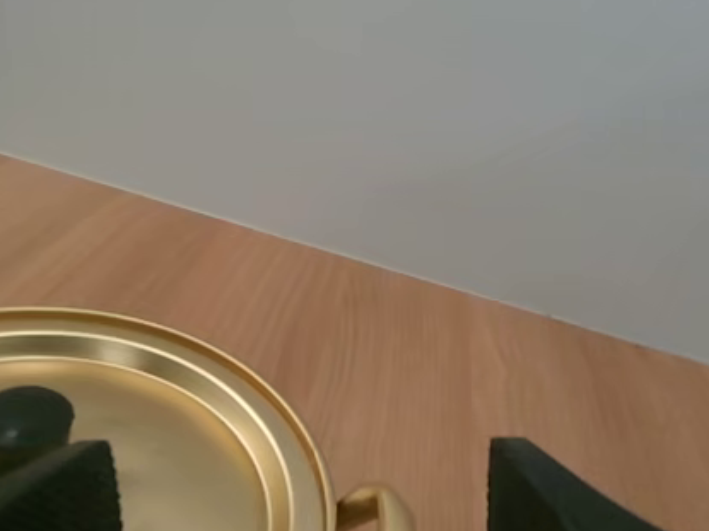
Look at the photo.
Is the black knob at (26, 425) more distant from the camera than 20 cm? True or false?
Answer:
False
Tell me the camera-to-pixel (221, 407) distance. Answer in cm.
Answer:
The range from the camera to pixel (221, 407) is 24.7 cm.
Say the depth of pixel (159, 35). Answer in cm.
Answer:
Pixel (159, 35) appears at a camera distance of 45.3 cm.
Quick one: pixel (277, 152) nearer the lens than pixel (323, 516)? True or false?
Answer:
False
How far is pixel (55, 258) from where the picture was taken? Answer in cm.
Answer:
From the lens, pixel (55, 258) is about 41.1 cm away.
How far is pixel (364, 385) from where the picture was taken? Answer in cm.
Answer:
Pixel (364, 385) lies at roughly 37.7 cm from the camera.
